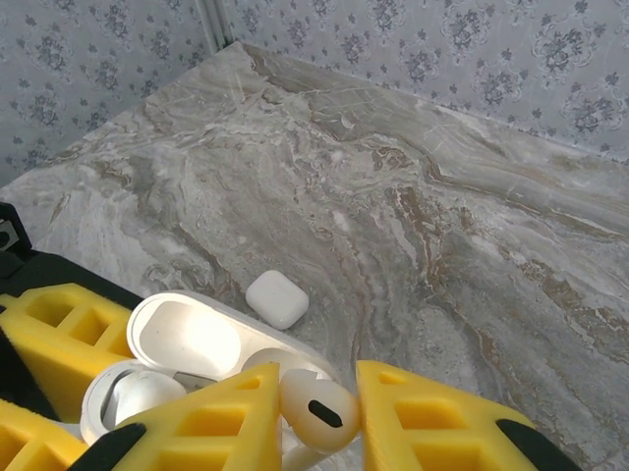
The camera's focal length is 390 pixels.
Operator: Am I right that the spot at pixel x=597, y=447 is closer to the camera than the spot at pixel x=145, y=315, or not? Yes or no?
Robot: No
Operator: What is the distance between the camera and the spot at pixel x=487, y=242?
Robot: About 0.401 meters
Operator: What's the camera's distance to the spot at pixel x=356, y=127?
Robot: About 0.540 meters
